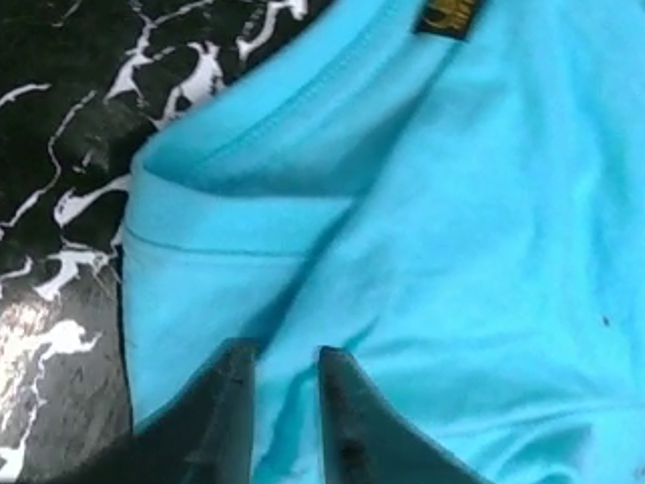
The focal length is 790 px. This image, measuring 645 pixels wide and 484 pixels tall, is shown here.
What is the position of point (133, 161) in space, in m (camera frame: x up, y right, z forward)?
(0.019, -0.045, 0.187)

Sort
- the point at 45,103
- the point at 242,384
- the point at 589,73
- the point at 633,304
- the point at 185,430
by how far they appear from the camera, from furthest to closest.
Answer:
the point at 633,304, the point at 589,73, the point at 45,103, the point at 242,384, the point at 185,430

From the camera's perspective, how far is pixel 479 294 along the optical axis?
0.249m

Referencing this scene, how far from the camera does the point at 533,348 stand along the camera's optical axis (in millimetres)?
268

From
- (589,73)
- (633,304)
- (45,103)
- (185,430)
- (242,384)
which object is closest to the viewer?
(185,430)

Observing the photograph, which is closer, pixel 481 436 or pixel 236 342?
pixel 236 342

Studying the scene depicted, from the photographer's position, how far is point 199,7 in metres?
0.196

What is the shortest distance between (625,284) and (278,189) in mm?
132

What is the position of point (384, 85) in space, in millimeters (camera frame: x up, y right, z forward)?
(44, 17, 223)

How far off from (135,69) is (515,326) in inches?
5.80

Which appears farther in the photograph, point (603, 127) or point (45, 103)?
point (603, 127)

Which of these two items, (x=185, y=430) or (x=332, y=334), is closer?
(x=185, y=430)

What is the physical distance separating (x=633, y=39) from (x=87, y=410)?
0.202 metres

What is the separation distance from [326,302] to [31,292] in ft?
0.254

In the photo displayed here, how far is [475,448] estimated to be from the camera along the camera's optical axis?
0.266 metres

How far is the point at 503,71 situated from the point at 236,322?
11.1 cm

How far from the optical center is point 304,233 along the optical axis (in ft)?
0.696

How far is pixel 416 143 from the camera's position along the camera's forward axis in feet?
0.749

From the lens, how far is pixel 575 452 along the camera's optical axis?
0.288m

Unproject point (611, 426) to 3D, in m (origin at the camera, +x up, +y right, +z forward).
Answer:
(-0.070, 0.110, 0.299)

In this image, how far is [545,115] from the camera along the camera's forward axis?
250 millimetres

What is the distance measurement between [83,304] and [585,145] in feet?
0.540

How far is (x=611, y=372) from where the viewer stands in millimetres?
285
